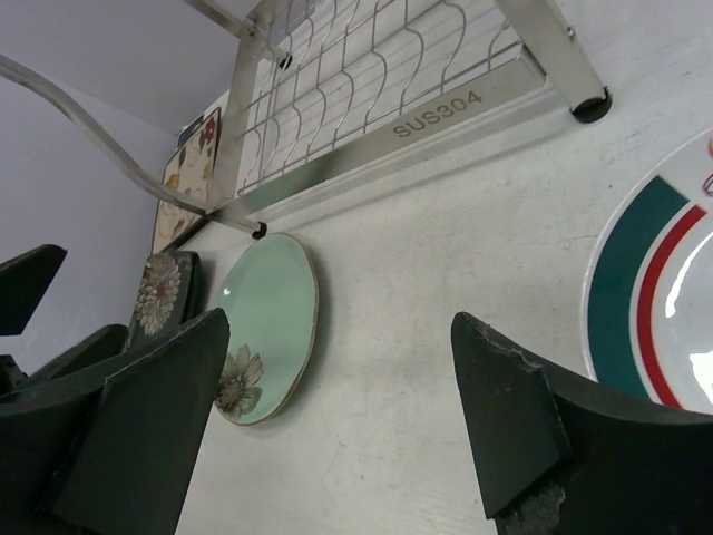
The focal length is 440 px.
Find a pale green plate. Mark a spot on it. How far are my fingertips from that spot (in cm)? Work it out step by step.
Where the fingertips would meet: pixel (338, 322), depth: about 14.9 cm
Pale green plate: pixel (269, 292), depth: about 47.3 cm
Ahead = object depth - fingertip depth = 47.3 - 14.9 = 32.4 cm
Right of the fingertips: about -8.9 cm
Down from the fingertips: about 0.3 cm
Straight-line distance = sqrt(ahead^2 + right^2 + down^2) = sqrt(32.4^2 + (-8.9)^2 + 0.3^2) = 33.6 cm
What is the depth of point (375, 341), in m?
0.355
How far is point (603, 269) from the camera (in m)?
0.224
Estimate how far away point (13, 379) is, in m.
0.287
